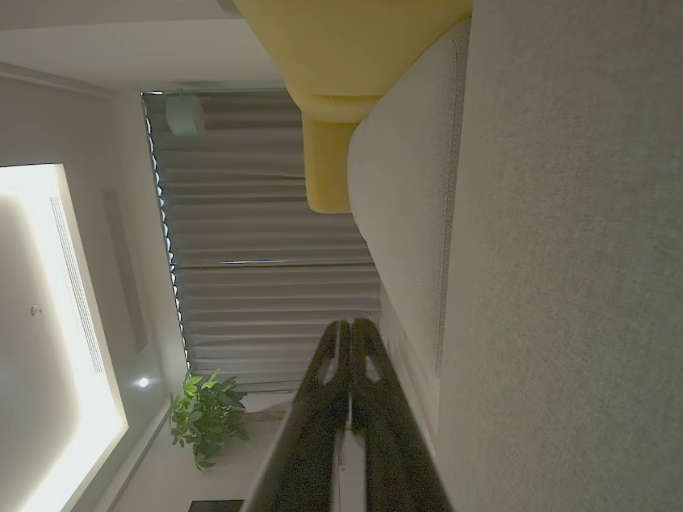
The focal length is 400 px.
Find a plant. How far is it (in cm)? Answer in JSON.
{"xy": [207, 408], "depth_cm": 345.0}
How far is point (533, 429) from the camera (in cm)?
22.9
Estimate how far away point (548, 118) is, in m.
0.211
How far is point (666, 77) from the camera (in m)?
0.137
